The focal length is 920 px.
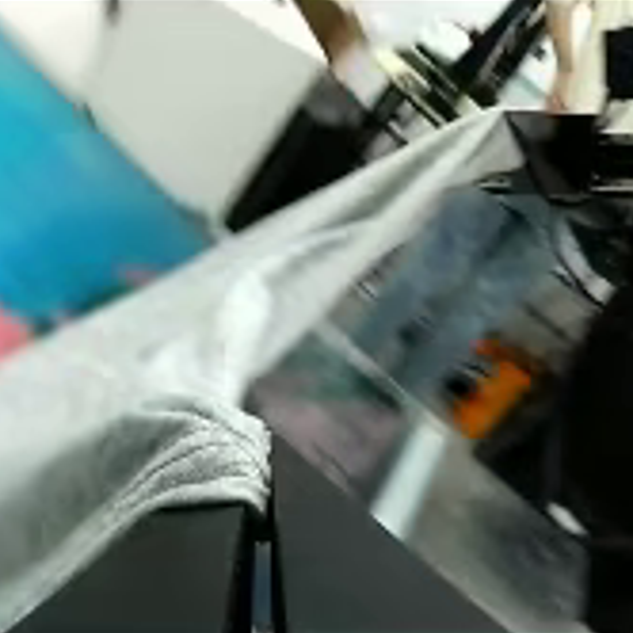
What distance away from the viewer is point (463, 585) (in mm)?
1068

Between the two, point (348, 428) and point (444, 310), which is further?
point (444, 310)

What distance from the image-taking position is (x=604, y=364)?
5.342 ft

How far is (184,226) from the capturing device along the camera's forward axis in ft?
4.189

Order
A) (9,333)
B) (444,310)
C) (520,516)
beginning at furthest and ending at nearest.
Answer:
(444,310) > (520,516) > (9,333)

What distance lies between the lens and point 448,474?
4.022 feet

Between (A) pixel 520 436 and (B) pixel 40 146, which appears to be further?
(A) pixel 520 436

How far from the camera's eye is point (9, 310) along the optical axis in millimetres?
920

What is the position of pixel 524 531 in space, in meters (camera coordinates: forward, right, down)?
(1.242, 0.278, 0.289)

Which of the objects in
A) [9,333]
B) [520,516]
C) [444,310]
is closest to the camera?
[9,333]

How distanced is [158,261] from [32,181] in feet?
0.608

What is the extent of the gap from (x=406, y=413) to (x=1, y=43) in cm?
81.5

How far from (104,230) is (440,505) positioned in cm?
54.6

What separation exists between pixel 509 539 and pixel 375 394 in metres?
0.255

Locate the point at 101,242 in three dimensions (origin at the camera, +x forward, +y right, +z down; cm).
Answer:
(111.9, -26.6, -9.2)

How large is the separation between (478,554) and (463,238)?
1.086 m

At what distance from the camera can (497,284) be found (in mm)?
2128

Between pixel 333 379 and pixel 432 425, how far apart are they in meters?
0.174

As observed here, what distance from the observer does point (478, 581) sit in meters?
1.090

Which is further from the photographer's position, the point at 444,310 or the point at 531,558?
the point at 444,310

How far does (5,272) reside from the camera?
0.964 metres

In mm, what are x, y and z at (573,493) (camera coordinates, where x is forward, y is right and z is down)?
(1616, 445, 308)

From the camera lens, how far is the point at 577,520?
1604mm
